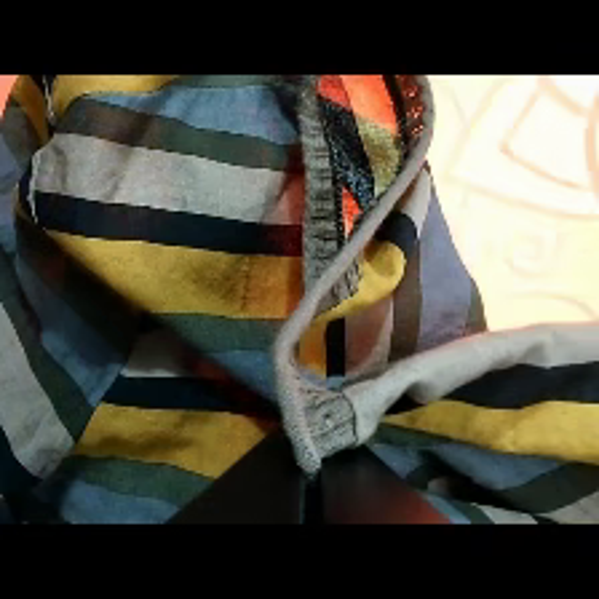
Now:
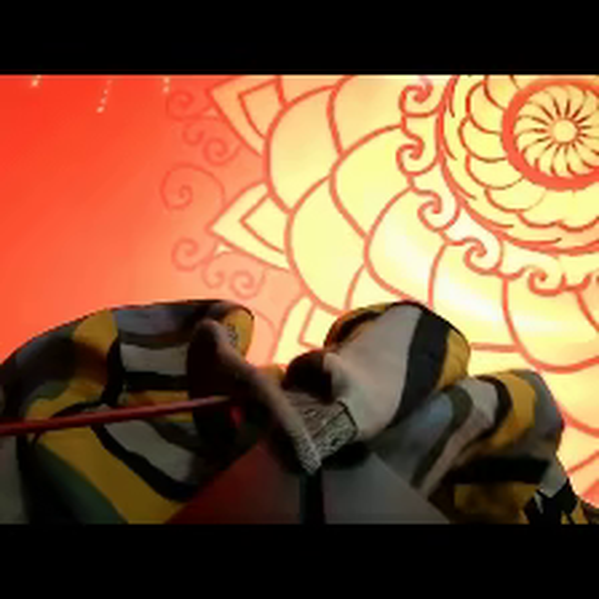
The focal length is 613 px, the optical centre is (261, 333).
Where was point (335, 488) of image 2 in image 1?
on the gripper
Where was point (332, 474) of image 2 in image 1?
on the gripper
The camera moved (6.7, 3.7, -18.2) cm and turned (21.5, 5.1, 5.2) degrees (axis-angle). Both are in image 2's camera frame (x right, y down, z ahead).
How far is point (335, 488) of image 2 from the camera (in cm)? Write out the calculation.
Match in image 1: it moves with the camera, so can't triangulate
Depth ≈ 11.7 cm
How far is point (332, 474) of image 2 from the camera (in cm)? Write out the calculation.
Match in image 1: it moves with the camera, so can't triangulate
Depth ≈ 12.3 cm
